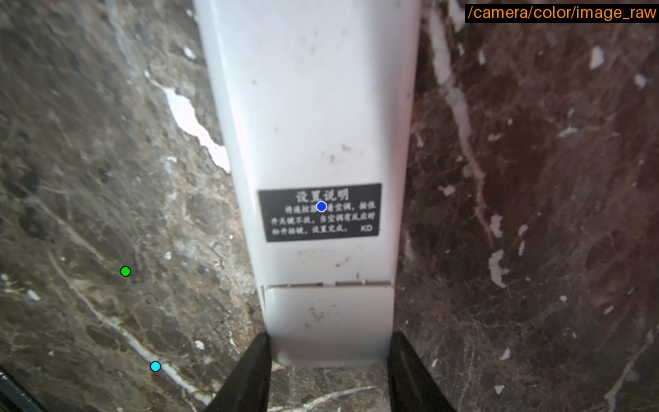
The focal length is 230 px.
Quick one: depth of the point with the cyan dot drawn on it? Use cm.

Estimated at 12.0 cm.

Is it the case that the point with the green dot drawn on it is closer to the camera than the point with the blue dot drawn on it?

no

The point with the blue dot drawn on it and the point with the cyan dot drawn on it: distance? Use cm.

Roughly 12.6 cm.

